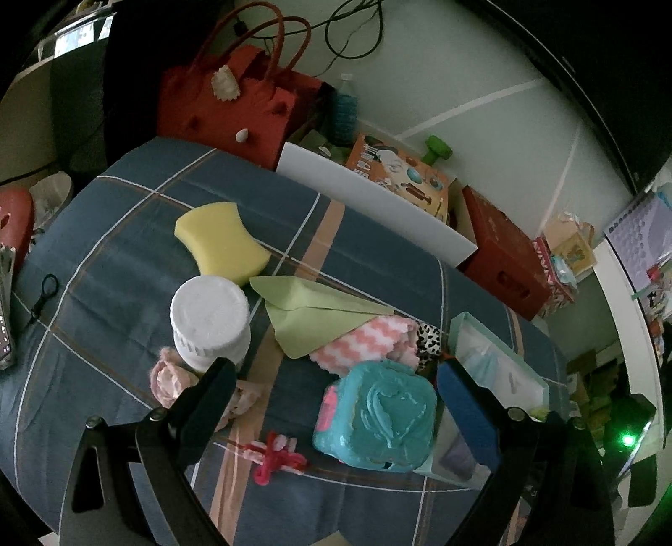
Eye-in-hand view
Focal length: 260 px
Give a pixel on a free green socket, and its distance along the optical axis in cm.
I can't find the free green socket in this picture.
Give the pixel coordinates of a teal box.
378,420
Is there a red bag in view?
yes
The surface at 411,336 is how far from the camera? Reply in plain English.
It's about 21.9 centimeters away.
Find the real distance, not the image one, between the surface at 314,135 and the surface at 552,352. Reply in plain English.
Close to 73.6 centimeters.
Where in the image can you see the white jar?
209,323
